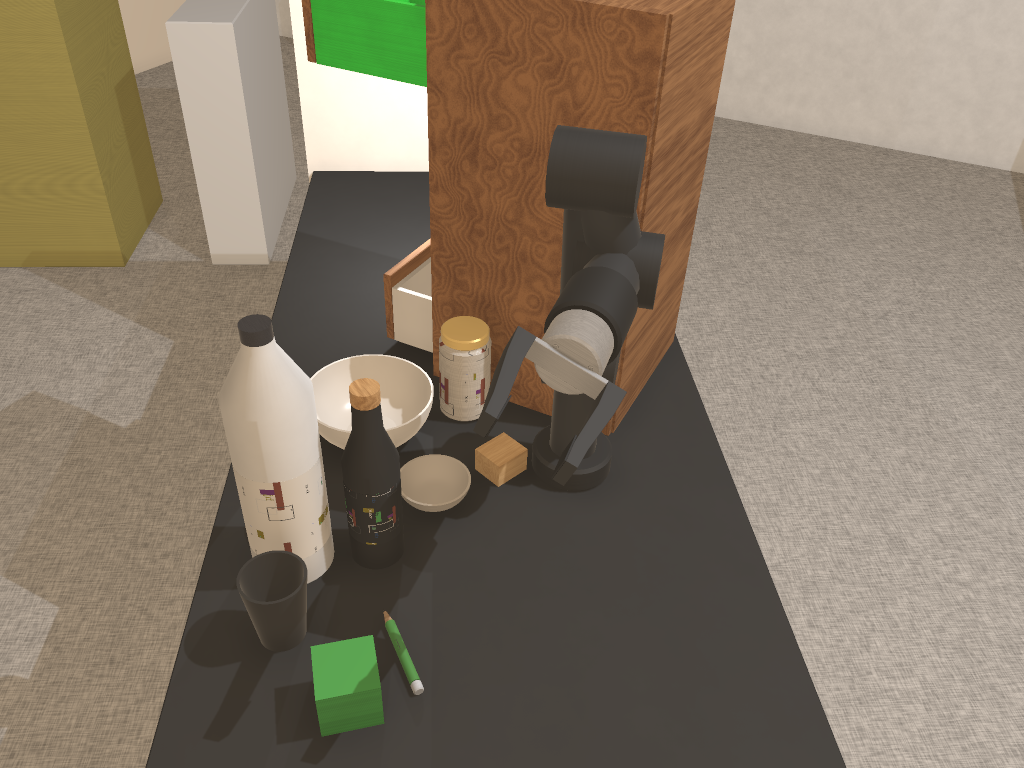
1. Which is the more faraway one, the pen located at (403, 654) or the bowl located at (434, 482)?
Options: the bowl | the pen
the bowl
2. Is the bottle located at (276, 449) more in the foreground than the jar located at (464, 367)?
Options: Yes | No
Yes
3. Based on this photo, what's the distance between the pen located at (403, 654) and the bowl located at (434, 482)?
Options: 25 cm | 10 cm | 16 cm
25 cm
